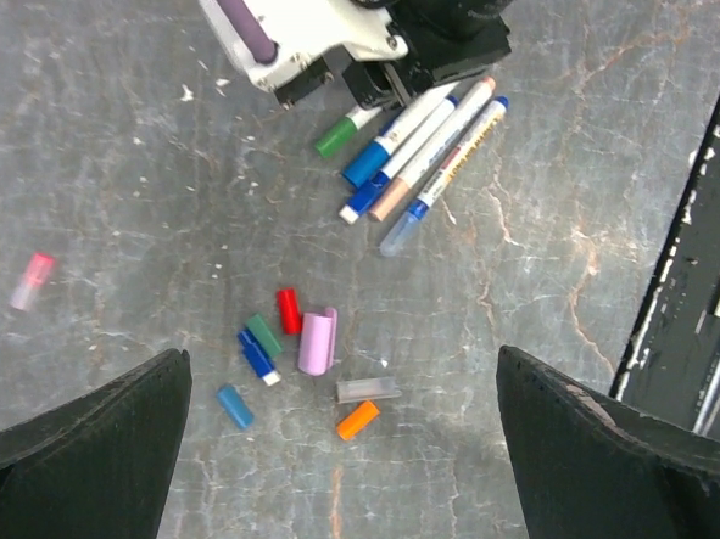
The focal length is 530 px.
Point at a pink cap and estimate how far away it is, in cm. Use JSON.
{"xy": [319, 323], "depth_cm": 34.3}
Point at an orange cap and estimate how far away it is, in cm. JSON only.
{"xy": [367, 413], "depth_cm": 35.8}
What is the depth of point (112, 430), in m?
0.098
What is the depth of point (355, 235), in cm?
36.3
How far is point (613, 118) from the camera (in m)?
0.369
